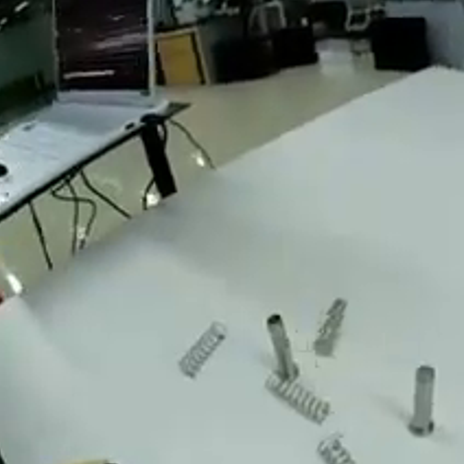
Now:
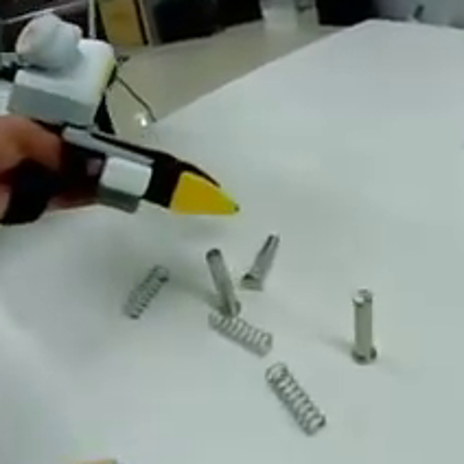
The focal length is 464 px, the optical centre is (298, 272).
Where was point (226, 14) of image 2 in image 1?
[282, 56]
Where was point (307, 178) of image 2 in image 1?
[367, 237]
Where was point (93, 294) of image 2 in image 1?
[147, 346]
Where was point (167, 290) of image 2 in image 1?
[224, 347]
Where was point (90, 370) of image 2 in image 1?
[142, 424]
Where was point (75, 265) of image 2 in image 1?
[130, 314]
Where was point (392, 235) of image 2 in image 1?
[452, 301]
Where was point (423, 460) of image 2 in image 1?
out of view
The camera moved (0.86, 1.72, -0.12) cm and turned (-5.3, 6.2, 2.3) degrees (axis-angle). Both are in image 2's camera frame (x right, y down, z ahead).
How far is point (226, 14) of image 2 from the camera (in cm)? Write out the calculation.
Same point in image 1: (282, 56)
Lens distortion: too large to triangulate
Estimated depth ≈ 461.4 cm
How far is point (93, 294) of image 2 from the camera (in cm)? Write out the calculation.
Same point in image 1: (147, 346)
Lens distortion: too large to triangulate
Estimated depth ≈ 39.9 cm
